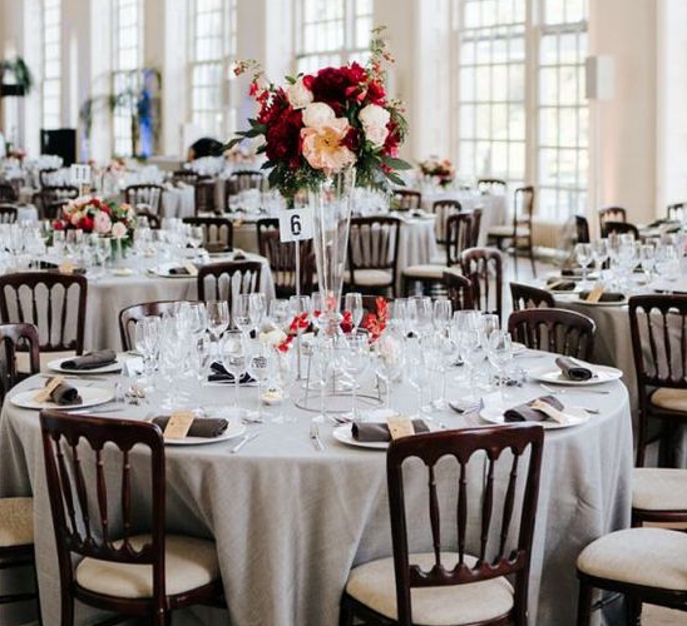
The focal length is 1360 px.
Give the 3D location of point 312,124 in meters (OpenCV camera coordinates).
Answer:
(-0.10, -0.59, 4.24)

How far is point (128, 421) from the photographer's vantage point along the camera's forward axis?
3.22m

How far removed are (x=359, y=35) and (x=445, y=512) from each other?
1364cm

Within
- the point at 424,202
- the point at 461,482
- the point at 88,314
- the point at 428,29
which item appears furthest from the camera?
the point at 428,29

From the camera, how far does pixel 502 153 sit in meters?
14.9

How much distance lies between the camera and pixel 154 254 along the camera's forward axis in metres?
7.65

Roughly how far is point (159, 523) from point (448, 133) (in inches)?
495

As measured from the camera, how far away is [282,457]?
11.0 ft

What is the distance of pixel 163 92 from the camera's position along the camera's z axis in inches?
812

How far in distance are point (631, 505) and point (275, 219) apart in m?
6.62

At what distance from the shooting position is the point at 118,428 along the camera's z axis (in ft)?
10.6

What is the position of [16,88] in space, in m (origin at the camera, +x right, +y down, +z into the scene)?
(-6.16, -4.24, 25.68)

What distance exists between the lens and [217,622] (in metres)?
3.62

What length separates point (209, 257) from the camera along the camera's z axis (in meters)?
8.05

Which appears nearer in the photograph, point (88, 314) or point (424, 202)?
point (88, 314)

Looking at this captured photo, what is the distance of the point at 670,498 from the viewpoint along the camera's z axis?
4.03 m

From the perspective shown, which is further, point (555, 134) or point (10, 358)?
point (555, 134)

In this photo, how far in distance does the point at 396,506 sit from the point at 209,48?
691 inches

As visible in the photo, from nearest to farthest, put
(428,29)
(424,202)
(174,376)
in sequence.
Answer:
(174,376)
(424,202)
(428,29)

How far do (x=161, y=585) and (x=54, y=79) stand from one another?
2360 cm

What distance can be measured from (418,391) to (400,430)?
63 centimetres

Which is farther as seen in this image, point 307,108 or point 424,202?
point 424,202

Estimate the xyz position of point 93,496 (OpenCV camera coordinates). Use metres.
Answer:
(-0.65, 0.48, 3.54)
